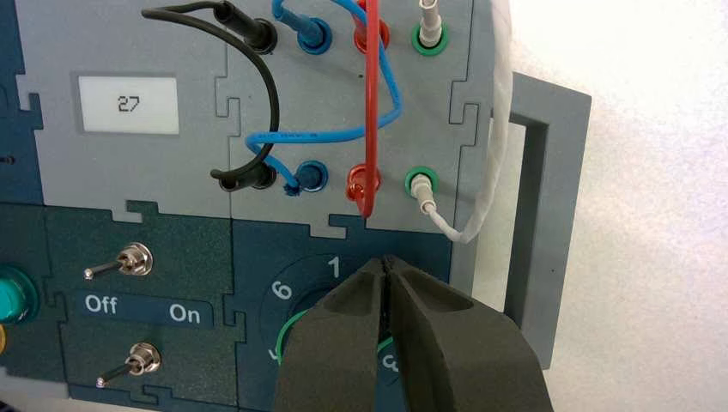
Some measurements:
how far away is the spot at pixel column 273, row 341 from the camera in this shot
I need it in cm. 17.5 centimetres
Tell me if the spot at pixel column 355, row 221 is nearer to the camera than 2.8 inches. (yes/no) no
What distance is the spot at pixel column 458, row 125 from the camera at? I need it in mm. 147 millimetres
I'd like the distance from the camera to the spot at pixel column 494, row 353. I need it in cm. 7.2 centimetres
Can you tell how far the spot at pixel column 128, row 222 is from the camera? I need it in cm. 17.4 centimetres
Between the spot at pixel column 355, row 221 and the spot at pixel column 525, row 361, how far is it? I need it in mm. 98 millimetres
